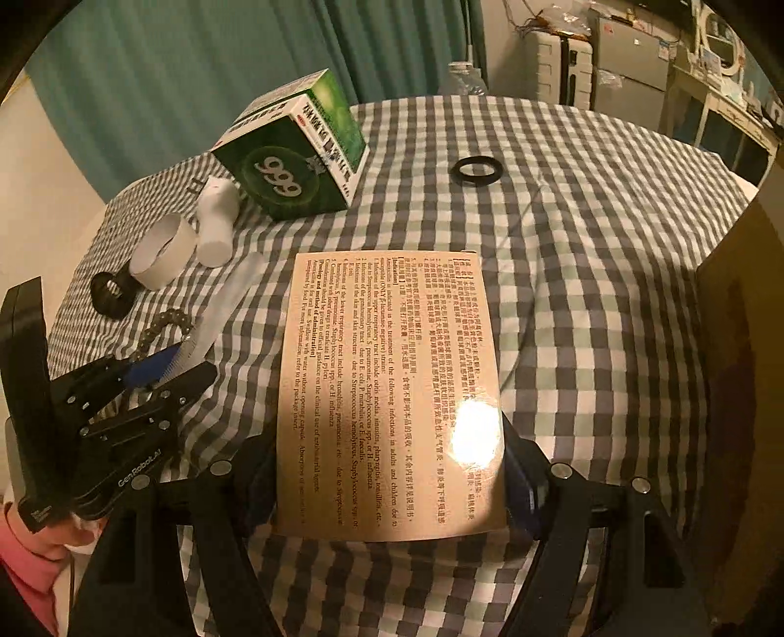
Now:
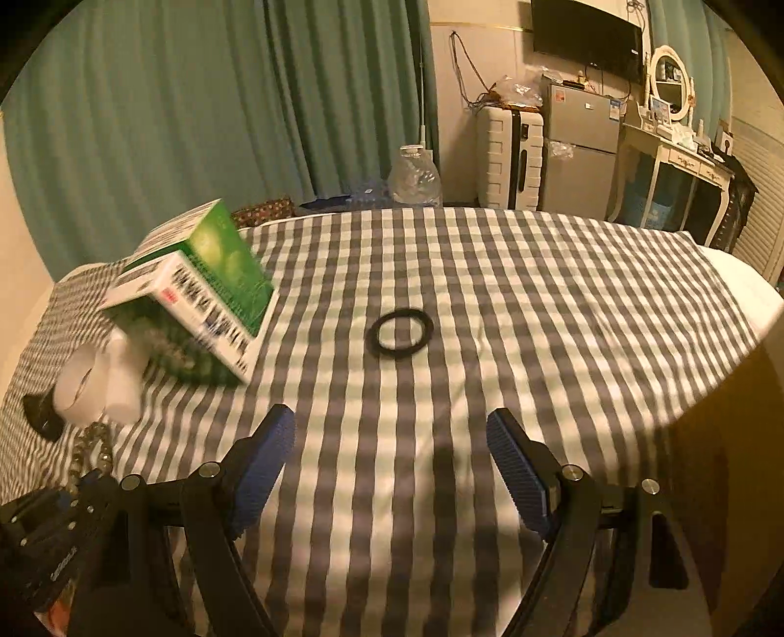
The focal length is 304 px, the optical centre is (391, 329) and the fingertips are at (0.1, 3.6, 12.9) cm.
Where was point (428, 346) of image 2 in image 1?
[500, 179]
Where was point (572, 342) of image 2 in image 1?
[611, 193]
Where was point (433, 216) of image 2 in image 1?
[495, 102]
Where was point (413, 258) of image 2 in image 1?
[481, 129]
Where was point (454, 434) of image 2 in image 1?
[525, 236]
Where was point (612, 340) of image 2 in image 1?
[644, 201]
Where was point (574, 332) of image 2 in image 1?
[613, 188]
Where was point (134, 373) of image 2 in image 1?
[227, 219]
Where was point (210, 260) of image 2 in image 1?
[326, 106]
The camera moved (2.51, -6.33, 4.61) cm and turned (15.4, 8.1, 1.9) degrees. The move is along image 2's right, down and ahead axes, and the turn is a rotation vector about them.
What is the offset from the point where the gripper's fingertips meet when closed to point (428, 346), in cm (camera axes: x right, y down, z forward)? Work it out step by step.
In image 1: (500, 179)
Lens distortion: too large to triangulate
Depth by eye ≈ 17.4 cm
Right of the camera = (x − centre x) × depth / focal length = (428 − 391) × 17.4 / 304 = 2.1 cm
Down from the camera = (y − centre y) × depth / focal length = (346 − 329) × 17.4 / 304 = 1.0 cm
Offset = (right, down, depth) − fingertips = (2.1, 1.0, 17.4) − (0.1, 3.6, 12.9) = (2.0, -2.6, 4.5) cm
Would closing now pinch that exact spot? no
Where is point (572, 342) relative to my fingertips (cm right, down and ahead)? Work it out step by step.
In image 1: (611, 193)
Lens distortion: too large to triangulate
Depth by eye ≈ 16.1 cm
Right of the camera ≈ 11.0 cm
Down from the camera ≈ 0.8 cm
Offset = (right, down, depth) − fingertips = (11.0, 0.8, 16.1) − (0.1, 3.6, 12.9) = (10.9, -2.8, 3.2) cm
Would closing now pinch that exact spot? no
